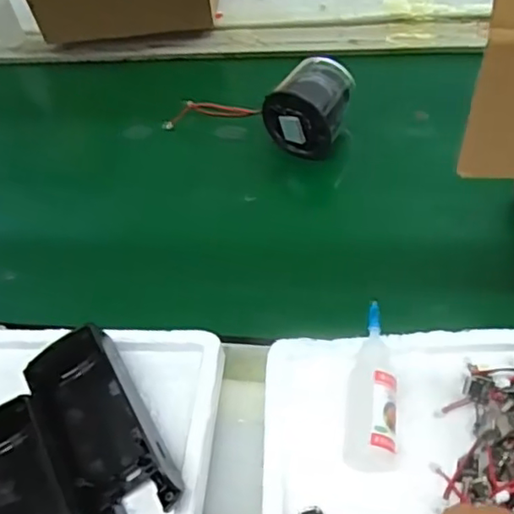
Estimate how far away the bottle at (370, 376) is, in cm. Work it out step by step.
Endpoints: (372, 301), (374, 472)
Actual span ≈ 8.7 cm
Apparent span = √((374 - 372)² + (472 - 301)²) = 171 px
Focal length ≈ 620 px
Depth = focal length × actual span / apparent span = 620 × 8.7 / 171 = 31.5 cm
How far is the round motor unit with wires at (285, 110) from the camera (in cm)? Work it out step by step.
Endpoints: (184, 102), (339, 135)
Actual span ≈ 12.6 cm
Apparent span = √((339 - 184)² + (135 - 102)²) = 158 px
Depth = focal length × actual span / apparent span = 620 × 12.6 / 158 = 49.4 cm
